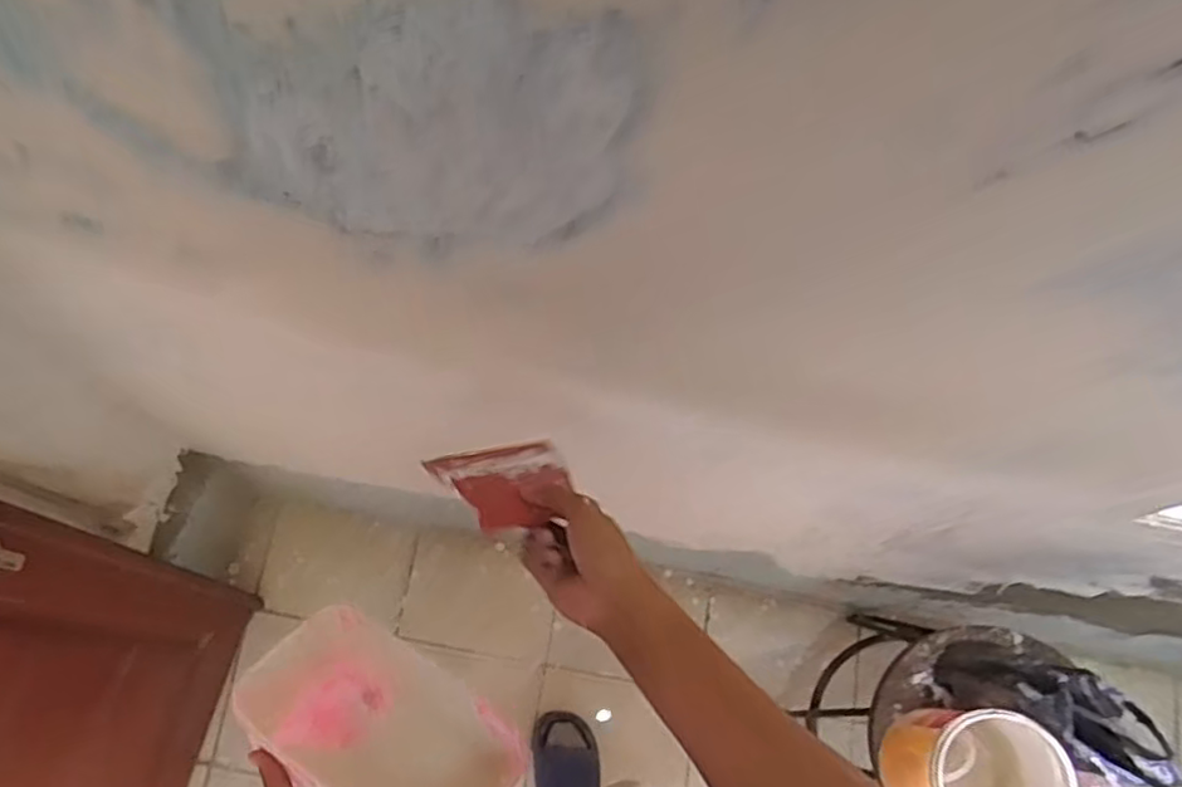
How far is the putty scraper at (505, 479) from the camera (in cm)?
65.2
